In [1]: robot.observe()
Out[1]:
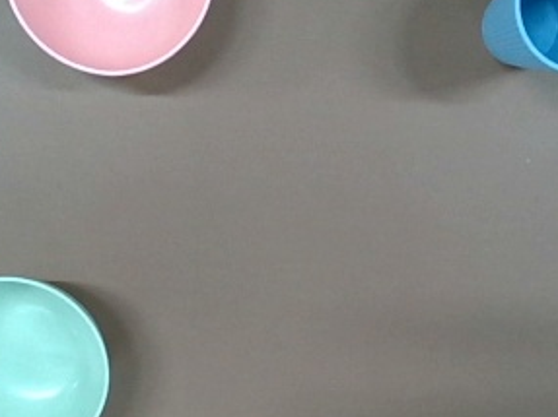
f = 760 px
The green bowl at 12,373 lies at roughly 22 inches from the camera.
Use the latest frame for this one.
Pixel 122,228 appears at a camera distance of 22 inches.
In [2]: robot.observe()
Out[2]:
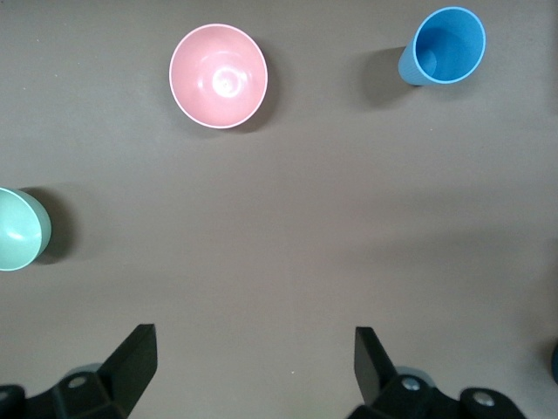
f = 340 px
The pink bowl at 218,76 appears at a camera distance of 20 inches.
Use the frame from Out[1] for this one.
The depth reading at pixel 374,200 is 22 inches.
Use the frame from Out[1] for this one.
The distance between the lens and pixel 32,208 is 22 inches.
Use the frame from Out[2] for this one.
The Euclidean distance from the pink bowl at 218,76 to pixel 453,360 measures 24 inches.
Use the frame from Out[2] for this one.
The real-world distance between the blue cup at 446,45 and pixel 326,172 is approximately 9 inches.
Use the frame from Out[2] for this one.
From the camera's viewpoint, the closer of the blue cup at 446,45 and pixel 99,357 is the blue cup at 446,45.
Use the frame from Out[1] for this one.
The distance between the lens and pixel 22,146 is 21 inches.
